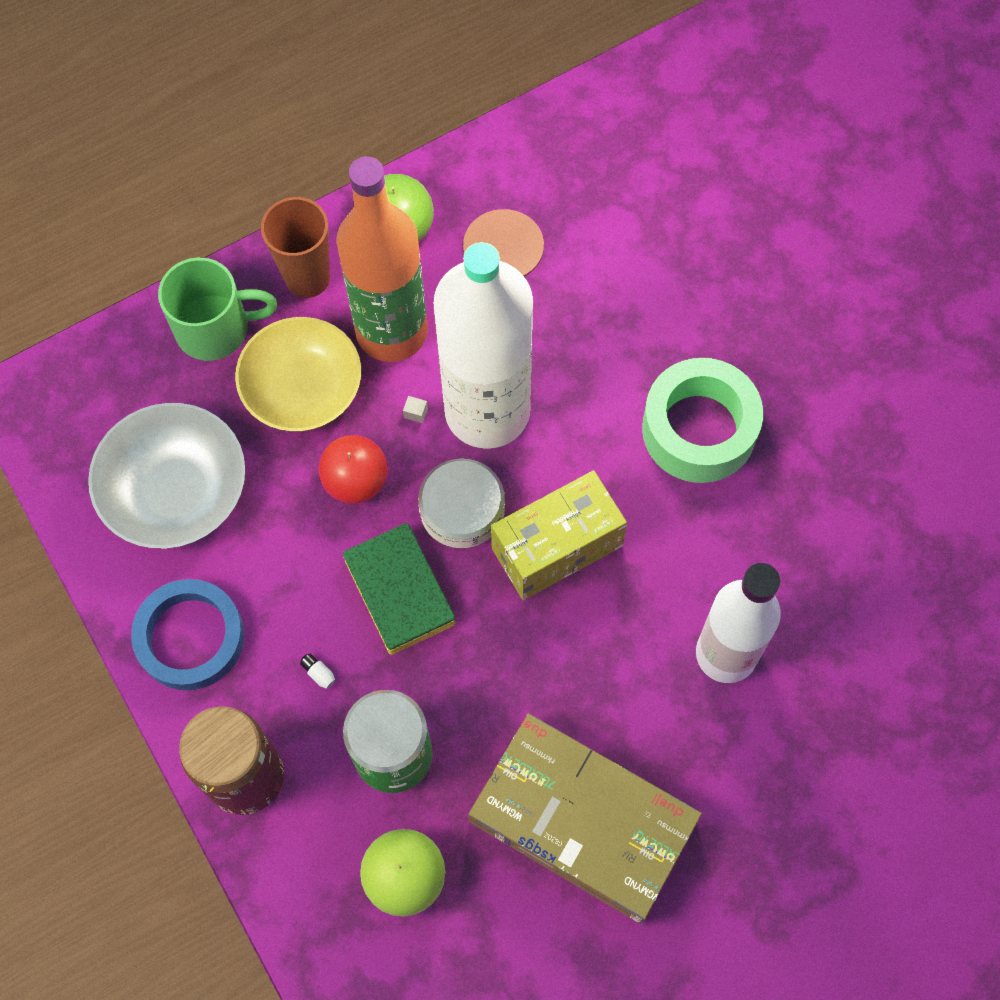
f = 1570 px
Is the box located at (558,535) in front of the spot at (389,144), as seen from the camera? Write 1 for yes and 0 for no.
1
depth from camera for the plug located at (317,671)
1.50 m
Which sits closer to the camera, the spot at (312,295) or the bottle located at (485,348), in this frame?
The bottle located at (485,348)
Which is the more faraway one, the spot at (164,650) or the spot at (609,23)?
The spot at (609,23)
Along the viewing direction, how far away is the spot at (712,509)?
1.57 m
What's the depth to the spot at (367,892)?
1.39 m
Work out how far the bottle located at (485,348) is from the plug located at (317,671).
0.36 m
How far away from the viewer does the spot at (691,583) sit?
1.54 m
